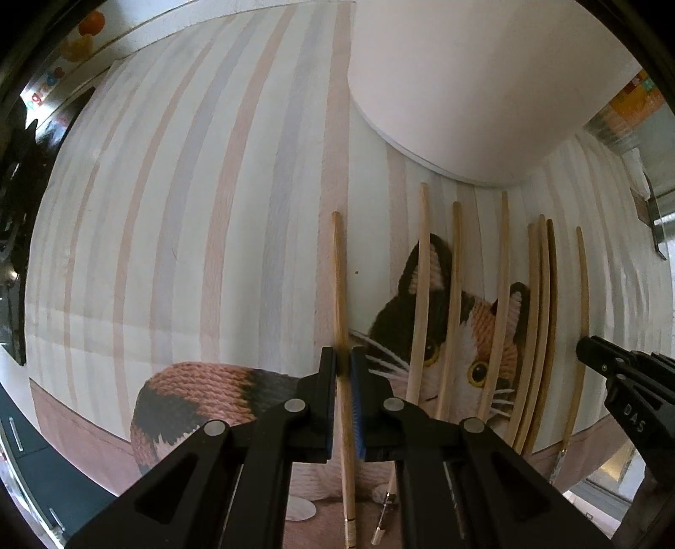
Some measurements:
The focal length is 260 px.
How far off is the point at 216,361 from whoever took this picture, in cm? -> The depth is 12.6 centimeters.
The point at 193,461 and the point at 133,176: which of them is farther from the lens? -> The point at 133,176 is further.
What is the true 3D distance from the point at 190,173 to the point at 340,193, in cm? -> roughly 10.1 centimeters
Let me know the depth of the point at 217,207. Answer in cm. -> It's roughly 13.6 centimeters from the lens.
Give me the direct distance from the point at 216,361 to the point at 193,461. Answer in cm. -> Looks like 8.2 centimeters.
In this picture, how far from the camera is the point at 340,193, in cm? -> Looks like 13.9 centimeters.
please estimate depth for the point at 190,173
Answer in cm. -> Somewhere near 13.8 centimeters.
